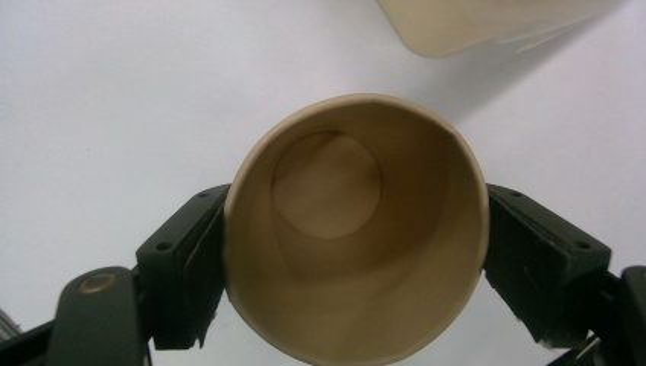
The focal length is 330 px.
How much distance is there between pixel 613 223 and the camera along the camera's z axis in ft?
0.83

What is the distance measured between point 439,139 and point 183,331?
72 mm

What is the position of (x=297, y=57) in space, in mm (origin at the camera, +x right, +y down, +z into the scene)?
(-16, -79, 206)

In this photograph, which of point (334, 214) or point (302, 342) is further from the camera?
point (334, 214)

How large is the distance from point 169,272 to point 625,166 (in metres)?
0.32

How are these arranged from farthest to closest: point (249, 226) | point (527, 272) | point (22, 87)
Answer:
point (22, 87), point (249, 226), point (527, 272)

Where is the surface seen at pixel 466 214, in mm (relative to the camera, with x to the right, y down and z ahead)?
(37, 8, 85)

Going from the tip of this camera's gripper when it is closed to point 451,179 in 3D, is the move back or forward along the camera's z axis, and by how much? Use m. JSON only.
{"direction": "back", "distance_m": 0.023}

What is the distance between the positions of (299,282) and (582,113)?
249 mm

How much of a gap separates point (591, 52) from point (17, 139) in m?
0.38

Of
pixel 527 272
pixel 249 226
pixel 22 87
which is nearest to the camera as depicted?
pixel 527 272

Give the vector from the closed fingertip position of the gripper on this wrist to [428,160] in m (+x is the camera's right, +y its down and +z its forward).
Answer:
(0.021, -0.014, -0.016)

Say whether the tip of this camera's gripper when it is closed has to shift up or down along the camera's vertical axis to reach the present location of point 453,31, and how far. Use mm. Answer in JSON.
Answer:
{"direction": "up", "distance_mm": 83}

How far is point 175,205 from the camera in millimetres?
210

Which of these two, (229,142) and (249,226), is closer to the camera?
(249,226)

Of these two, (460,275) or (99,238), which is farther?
(99,238)

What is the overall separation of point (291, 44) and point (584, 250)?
0.611 ft

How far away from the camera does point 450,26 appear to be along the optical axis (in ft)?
0.53

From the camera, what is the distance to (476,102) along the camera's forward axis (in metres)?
0.23

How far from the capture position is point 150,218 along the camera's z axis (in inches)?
8.25

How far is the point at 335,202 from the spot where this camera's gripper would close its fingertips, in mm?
46

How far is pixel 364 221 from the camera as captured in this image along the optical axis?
0.16 m

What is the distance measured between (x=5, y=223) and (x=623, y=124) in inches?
16.61

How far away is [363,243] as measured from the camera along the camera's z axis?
140 millimetres

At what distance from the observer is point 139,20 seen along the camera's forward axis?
0.19 m

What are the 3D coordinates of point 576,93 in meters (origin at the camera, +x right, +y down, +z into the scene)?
(0.180, -0.064, 0.233)

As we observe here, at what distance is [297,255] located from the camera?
126mm
